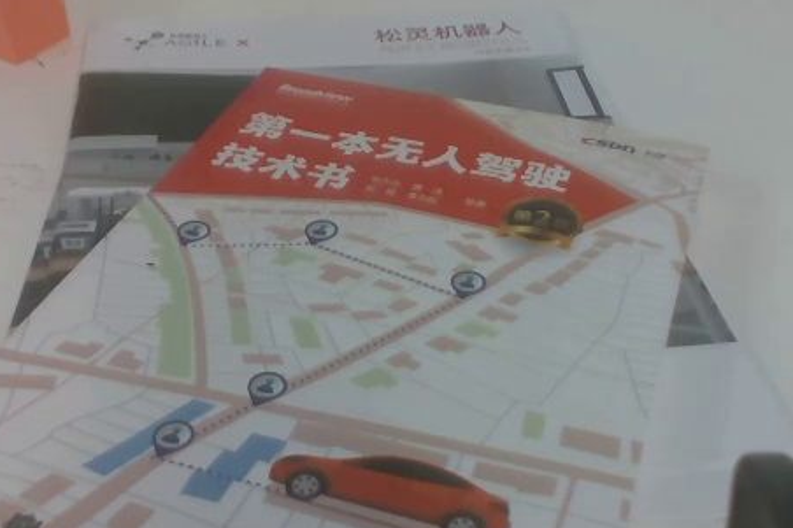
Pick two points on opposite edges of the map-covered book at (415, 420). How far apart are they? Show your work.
Actual span: about 17.7 cm
Endpoints: (6, 342), (639, 463)
Span in the image = sqrt((639 - 6)^2 + (463 - 342)^2) = 644 px
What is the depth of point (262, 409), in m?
0.273
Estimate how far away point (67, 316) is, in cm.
30.7
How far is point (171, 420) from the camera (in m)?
0.272
